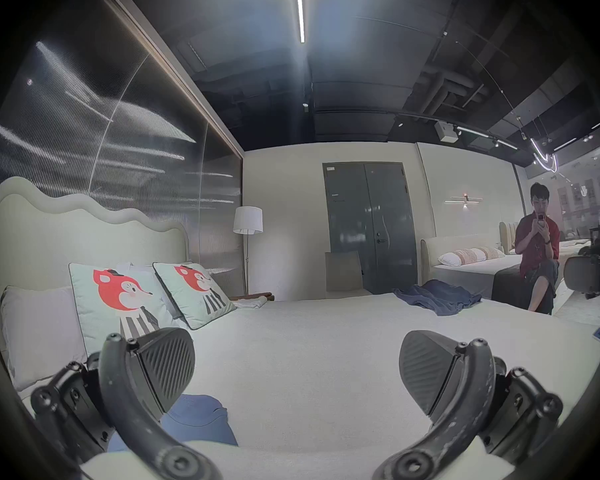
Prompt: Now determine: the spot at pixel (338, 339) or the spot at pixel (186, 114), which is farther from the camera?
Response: The spot at pixel (186, 114).

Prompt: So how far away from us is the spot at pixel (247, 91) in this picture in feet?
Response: 8.5 feet.

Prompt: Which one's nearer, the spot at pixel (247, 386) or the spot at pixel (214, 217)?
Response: The spot at pixel (247, 386).

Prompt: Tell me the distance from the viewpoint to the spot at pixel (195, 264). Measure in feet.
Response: 3.5 feet.

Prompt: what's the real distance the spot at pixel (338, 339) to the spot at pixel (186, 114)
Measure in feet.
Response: 7.5 feet.

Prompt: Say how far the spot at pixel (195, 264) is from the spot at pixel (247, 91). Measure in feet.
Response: 10.4 feet.

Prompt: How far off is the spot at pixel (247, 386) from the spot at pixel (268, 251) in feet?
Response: 8.3 feet.

